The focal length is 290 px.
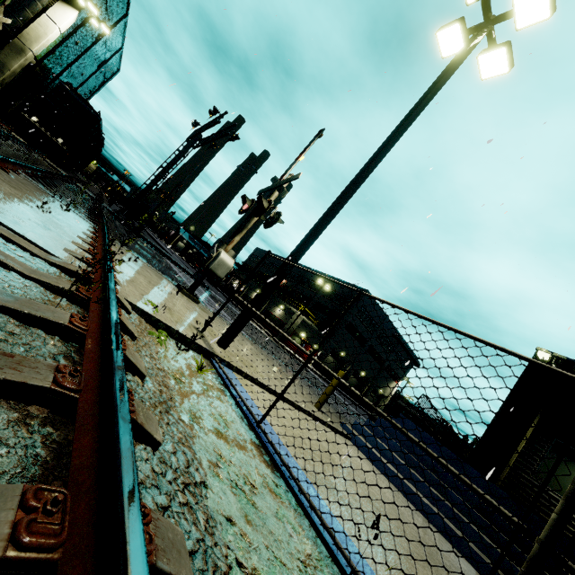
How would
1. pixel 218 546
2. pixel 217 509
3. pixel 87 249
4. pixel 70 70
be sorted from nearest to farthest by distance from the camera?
pixel 218 546
pixel 217 509
pixel 87 249
pixel 70 70

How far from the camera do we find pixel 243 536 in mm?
1730

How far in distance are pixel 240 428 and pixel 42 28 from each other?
2959 cm

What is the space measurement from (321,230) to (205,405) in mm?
4096

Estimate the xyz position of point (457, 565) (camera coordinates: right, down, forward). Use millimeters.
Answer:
(2632, 4299, 4445)

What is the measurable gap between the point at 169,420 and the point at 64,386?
986 millimetres

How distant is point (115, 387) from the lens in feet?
4.48

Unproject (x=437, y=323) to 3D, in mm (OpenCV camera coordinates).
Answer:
(1473, 356, 2814)

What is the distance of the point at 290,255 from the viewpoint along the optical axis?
5.84 metres

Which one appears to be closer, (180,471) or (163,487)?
(163,487)

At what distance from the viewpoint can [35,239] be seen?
3266mm

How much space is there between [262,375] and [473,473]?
6.47 meters

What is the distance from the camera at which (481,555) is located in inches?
202

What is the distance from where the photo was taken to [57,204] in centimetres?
653

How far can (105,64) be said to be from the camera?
33.3 meters

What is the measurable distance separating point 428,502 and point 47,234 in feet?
27.8

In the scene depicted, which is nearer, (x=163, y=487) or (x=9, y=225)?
(x=163, y=487)

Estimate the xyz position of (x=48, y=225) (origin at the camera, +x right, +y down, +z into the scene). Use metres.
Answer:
(-3.52, -0.91, 4.24)

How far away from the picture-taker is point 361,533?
2898 millimetres

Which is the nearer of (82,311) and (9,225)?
(82,311)

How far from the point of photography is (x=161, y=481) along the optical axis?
1552 millimetres

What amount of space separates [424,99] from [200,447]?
25.6ft

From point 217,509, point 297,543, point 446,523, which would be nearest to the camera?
point 217,509
